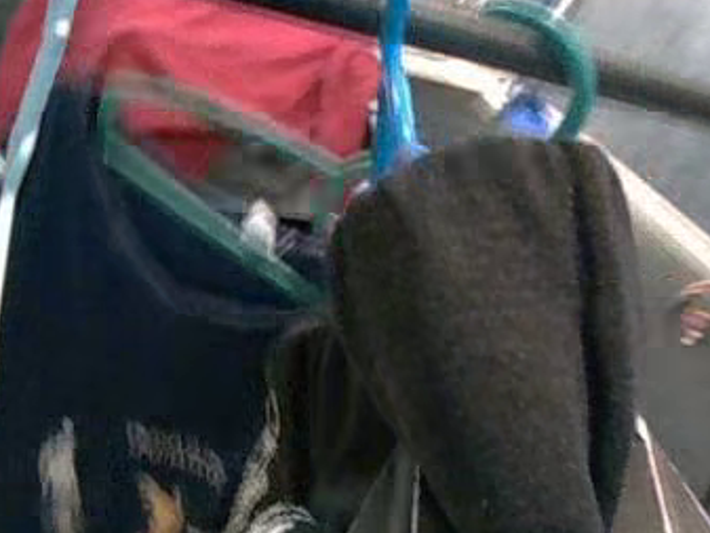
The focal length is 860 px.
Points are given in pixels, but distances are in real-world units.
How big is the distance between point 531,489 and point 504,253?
23 millimetres

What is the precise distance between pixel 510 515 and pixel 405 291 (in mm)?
24

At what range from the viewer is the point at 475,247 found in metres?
0.08

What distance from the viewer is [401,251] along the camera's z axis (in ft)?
0.27

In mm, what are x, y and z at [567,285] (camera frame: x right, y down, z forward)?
(20, 2, 79)

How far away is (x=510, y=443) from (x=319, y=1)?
22.7 centimetres

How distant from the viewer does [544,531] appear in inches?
2.59

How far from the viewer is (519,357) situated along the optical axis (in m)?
0.07

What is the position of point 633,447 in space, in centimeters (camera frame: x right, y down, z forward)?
(2.7, 1.8, 8.3)

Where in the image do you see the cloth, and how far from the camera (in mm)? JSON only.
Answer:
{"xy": [496, 365], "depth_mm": 74}

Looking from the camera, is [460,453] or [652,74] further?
[652,74]

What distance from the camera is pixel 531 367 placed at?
0.07 m

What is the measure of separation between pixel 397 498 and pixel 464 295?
0.76 inches

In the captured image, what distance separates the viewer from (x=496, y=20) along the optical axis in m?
0.29

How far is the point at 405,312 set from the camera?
80 mm

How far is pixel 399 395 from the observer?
0.259 feet
